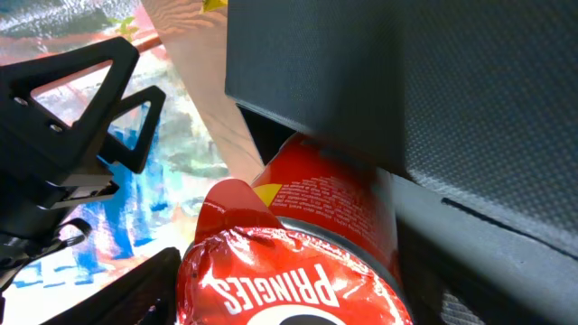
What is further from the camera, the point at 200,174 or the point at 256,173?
the point at 200,174

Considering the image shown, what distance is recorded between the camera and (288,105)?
0.315 feet

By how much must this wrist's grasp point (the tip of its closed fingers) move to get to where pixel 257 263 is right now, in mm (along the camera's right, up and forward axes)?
(-7, 9, -19)

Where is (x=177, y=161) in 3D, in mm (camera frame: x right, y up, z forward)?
(-422, 0, 1134)

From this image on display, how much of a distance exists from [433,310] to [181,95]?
1108 mm

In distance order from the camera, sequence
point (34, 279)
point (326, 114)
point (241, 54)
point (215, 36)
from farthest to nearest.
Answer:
point (34, 279)
point (215, 36)
point (241, 54)
point (326, 114)

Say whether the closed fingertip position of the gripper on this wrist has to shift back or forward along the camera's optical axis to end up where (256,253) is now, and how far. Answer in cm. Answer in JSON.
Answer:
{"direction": "back", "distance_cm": 2.0}

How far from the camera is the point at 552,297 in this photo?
145 millimetres

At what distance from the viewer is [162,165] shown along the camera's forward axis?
111.3cm

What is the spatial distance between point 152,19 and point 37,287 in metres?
1.035

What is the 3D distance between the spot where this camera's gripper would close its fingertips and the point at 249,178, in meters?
0.595

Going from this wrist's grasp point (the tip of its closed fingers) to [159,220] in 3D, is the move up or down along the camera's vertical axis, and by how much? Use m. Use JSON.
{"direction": "down", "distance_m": 0.206}

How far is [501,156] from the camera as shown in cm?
4.4

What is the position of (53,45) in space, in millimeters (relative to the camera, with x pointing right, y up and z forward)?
(-662, 329, 825)

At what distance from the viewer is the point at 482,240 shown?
0.542ft

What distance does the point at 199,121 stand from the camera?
1119 mm

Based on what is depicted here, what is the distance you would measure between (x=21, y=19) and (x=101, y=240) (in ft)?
2.447

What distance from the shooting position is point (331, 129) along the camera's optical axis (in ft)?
0.258

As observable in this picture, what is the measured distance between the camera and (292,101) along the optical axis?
3.67 inches

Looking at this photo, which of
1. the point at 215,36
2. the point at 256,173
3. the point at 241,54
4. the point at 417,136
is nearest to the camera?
the point at 417,136

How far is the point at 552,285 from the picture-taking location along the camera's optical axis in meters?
0.141

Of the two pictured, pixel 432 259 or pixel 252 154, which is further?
pixel 252 154

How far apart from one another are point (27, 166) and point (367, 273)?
0.174 m

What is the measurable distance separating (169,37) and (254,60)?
56.7 centimetres

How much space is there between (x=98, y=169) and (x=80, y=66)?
0.206 feet

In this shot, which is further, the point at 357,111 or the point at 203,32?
the point at 203,32

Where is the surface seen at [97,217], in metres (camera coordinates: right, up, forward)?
(-0.685, -0.204, 1.057)
